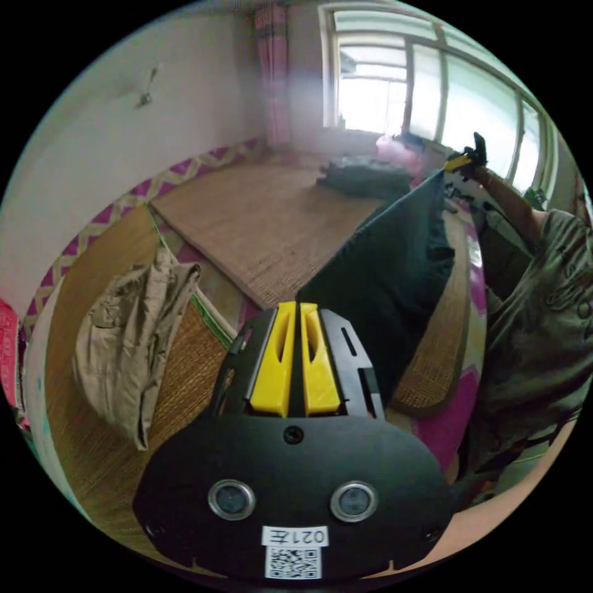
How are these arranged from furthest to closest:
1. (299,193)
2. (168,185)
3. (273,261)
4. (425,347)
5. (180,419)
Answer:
(168,185) → (299,193) → (273,261) → (425,347) → (180,419)

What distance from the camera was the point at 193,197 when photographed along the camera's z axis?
941 mm

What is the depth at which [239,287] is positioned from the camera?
18.19 inches

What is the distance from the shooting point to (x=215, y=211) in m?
0.752

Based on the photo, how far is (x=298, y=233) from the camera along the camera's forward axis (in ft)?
1.987

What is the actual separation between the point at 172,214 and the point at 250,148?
168.2cm

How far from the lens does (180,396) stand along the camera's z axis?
28.2 centimetres

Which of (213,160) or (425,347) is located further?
(213,160)

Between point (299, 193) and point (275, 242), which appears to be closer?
point (275, 242)

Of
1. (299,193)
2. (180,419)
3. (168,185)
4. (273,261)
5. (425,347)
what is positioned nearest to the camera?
(180,419)

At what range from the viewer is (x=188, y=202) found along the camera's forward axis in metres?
0.890

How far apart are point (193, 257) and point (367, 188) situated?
33.43 inches

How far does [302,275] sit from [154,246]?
694mm

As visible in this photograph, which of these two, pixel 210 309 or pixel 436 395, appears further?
pixel 210 309

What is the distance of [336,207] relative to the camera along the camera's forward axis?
72.8cm

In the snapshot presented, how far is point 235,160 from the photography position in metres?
1.638

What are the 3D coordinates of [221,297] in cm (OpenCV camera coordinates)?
(-22.2, -1.1, 46.1)

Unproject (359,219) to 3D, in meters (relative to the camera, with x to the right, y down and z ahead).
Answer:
(0.250, -0.346, 0.669)

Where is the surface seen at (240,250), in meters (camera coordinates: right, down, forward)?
(-0.203, -0.171, 0.555)

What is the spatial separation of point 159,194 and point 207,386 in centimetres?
200.5

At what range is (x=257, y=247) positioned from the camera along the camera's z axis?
1.840ft

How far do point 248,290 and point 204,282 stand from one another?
0.164 metres

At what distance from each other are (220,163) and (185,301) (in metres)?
2.075
